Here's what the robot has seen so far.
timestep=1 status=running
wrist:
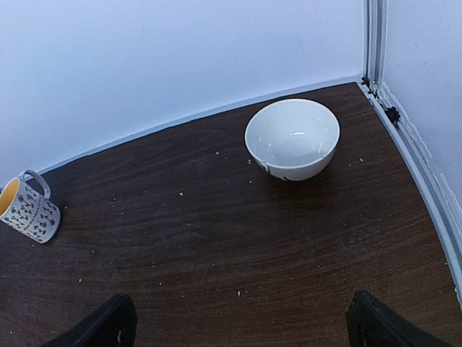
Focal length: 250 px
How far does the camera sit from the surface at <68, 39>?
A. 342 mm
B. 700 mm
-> A
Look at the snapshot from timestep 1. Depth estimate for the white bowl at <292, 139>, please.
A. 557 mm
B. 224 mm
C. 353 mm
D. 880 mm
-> C
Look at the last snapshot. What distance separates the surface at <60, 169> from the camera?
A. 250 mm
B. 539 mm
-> B
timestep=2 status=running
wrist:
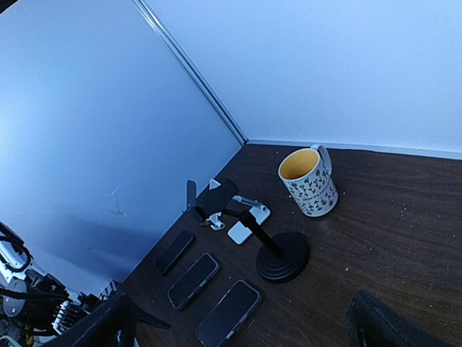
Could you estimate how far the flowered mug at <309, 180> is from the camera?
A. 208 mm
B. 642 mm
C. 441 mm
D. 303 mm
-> C
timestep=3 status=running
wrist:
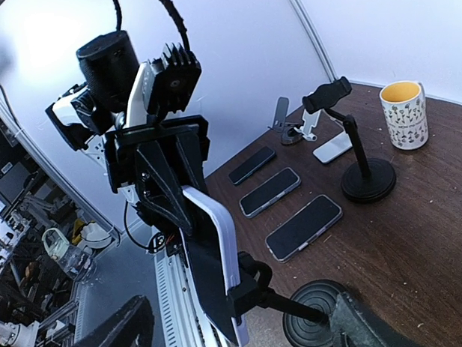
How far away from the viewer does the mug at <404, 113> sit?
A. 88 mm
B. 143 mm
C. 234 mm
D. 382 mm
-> D
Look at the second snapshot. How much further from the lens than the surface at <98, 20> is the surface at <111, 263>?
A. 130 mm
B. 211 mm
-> A
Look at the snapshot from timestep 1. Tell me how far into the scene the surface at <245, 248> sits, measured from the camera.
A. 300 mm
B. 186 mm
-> A
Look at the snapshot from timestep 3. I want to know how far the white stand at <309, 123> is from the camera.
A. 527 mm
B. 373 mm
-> A
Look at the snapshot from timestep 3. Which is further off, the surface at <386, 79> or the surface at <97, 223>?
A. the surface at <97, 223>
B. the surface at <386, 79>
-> A
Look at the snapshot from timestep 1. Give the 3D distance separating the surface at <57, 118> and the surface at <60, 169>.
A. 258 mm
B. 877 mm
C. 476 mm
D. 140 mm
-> D
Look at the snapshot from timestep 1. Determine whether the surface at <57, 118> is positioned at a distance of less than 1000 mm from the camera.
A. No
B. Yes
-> B
